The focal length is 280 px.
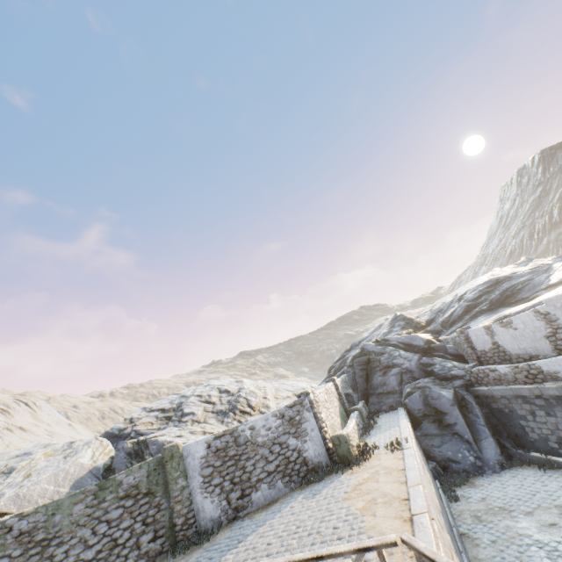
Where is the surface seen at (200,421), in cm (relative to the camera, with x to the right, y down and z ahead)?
(-502, 881, 1756)

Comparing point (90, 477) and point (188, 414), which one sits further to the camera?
point (188, 414)

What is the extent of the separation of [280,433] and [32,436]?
48.8m

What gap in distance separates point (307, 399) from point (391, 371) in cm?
918

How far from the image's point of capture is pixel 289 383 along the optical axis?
28.5 metres

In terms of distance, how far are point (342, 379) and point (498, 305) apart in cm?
1536

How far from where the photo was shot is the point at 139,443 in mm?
13586

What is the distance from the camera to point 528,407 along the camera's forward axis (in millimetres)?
13102

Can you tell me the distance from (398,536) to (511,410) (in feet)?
39.5

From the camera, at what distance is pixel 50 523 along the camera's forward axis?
30.6 ft

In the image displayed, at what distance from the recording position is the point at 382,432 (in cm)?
1432

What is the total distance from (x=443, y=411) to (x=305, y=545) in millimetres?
12354

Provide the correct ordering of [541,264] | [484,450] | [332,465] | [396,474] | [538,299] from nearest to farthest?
[396,474] < [332,465] < [484,450] < [538,299] < [541,264]

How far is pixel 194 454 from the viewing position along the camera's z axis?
36.0 feet

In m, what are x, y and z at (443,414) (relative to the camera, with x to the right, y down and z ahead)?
(9.20, 7.51, 15.87)

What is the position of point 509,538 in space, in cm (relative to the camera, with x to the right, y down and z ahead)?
(763, 860, 938)

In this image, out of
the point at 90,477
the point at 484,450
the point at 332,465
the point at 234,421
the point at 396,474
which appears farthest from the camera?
the point at 234,421

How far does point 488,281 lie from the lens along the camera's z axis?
26938mm

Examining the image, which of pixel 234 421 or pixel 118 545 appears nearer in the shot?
pixel 118 545

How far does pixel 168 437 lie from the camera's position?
13609 millimetres

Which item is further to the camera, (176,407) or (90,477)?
(176,407)

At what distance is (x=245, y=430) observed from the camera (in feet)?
38.4

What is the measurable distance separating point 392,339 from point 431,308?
15134 millimetres
